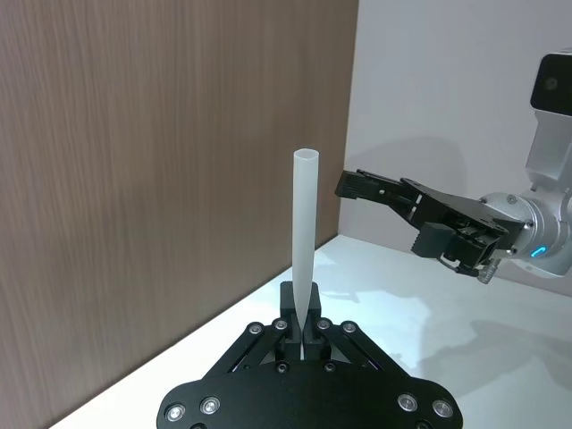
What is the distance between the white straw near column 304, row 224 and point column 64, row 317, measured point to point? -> Approx. 32.1 cm.
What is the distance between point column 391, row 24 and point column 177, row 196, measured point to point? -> Approx. 53.0 cm.
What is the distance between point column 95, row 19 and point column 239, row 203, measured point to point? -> Approx. 29.2 cm.
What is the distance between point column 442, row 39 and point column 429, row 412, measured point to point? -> Approx. 68.0 cm.
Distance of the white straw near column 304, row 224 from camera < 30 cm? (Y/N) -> Y.
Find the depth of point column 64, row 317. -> Approx. 34.5 cm.
